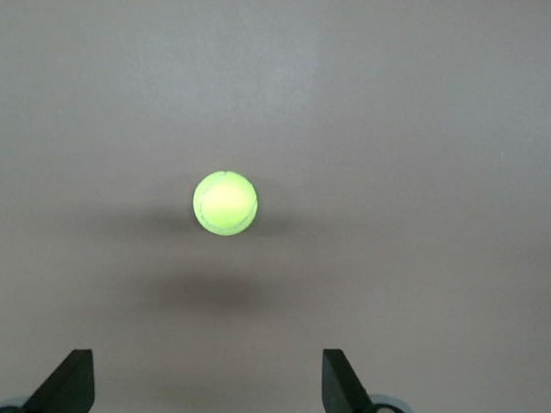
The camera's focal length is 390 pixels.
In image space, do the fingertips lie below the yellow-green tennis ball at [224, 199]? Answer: yes
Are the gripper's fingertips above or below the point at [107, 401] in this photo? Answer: above
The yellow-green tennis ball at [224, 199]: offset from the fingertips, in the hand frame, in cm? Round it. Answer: 0 to the right, then 5 up, then 22 forward
